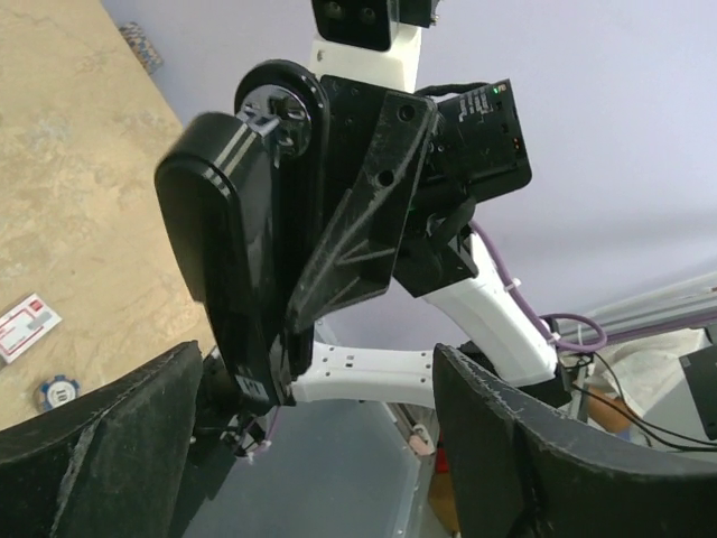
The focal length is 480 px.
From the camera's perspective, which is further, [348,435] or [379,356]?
[348,435]

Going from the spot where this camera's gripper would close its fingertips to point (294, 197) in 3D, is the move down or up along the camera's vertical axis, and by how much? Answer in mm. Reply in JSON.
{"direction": "up", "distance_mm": 54}

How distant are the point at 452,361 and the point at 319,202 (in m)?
0.097

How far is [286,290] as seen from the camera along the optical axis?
203 millimetres

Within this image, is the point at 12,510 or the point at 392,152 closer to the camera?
the point at 12,510

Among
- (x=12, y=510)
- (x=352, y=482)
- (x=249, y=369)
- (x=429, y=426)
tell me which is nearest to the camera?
(x=12, y=510)

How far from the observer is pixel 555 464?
6.7cm

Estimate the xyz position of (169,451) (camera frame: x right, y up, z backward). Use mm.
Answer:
(-47, -45, -116)

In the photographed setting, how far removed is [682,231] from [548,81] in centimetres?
30.5

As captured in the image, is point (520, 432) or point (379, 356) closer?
point (520, 432)

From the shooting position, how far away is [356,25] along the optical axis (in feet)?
0.783

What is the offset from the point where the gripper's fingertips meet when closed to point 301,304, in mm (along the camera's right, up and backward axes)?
(-10, 11, -49)

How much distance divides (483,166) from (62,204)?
1.597 feet

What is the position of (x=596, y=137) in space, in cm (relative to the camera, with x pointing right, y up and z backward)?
(33.4, 18.5, -68.5)

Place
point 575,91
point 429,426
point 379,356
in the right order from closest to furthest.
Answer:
point 379,356
point 575,91
point 429,426

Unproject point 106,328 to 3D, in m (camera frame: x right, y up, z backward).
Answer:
(-0.294, -0.070, -0.548)

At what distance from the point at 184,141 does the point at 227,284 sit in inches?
1.90

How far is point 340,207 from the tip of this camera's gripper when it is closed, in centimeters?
8.9

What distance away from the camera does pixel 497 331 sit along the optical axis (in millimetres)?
448

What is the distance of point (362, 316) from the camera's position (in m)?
0.908

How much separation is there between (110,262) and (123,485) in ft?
1.822

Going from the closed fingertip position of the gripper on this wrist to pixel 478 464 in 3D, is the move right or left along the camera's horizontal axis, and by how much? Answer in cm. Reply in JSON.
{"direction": "right", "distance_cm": 3.8}

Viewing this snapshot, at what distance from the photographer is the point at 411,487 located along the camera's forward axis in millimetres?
1003

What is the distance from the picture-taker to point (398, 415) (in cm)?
104.1

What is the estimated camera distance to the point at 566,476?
0.064 m

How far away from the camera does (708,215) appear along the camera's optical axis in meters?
0.706

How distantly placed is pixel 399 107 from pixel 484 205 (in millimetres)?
569
